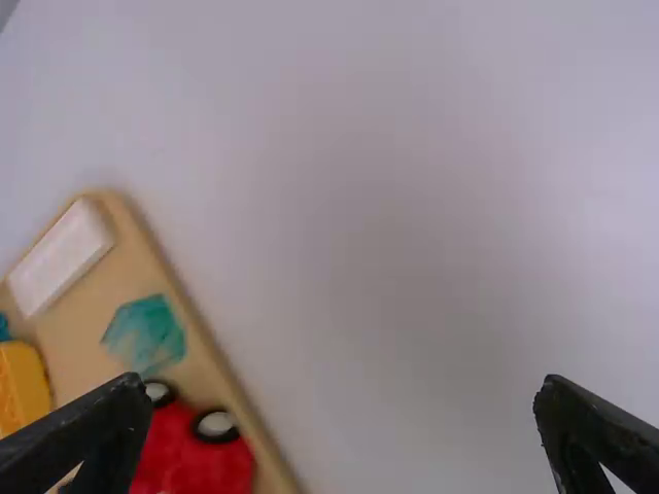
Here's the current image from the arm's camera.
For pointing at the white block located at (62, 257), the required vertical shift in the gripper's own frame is down.
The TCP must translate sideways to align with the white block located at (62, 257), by 17 centimeters left.
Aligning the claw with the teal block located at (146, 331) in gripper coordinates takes 10 centimeters left and 6 centimeters down.
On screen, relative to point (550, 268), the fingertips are lower.
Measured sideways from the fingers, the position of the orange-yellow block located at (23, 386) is 22 centimeters left.
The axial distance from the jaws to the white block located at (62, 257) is 15 centimeters.
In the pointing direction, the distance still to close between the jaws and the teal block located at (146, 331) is 10 centimeters.
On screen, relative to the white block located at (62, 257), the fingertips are lower.
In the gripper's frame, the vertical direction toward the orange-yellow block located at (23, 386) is down.
